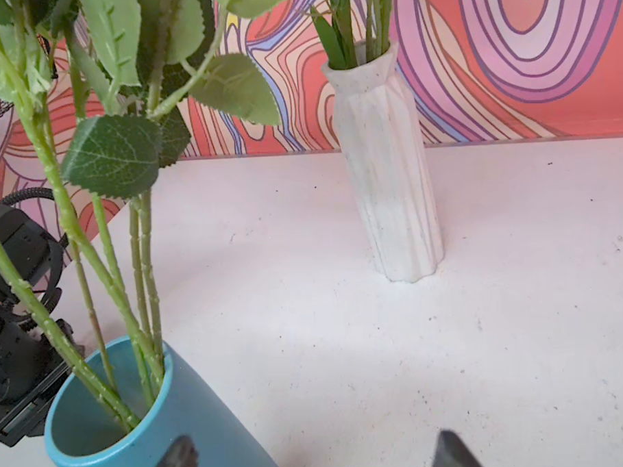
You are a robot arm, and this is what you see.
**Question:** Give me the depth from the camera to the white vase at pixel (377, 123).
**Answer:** Somewhere near 422 mm.

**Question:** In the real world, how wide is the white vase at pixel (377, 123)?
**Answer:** Something like 74 mm.

